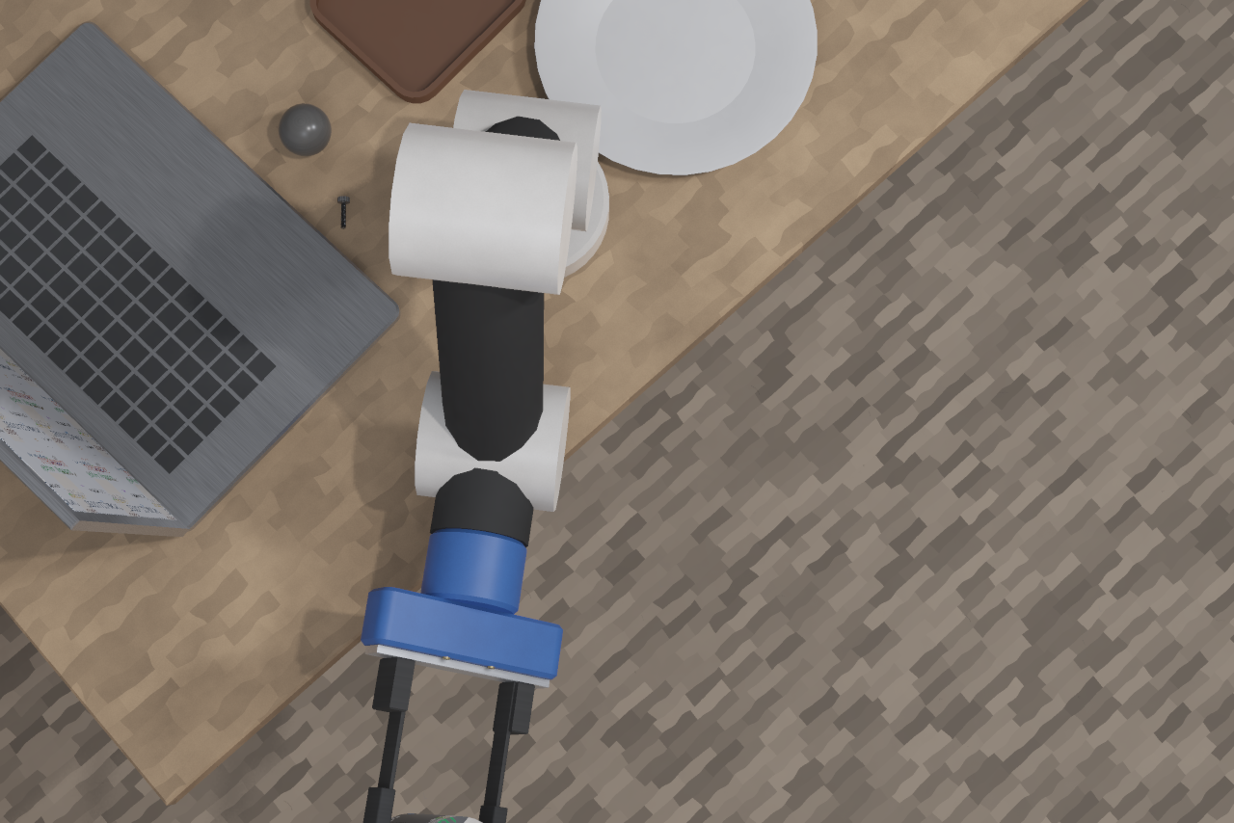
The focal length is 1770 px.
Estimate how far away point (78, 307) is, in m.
1.325
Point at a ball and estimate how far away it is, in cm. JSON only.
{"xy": [305, 129], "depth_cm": 132.4}
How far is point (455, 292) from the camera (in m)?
1.033
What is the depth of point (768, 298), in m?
2.230
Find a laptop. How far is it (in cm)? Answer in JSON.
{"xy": [153, 300], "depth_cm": 132.6}
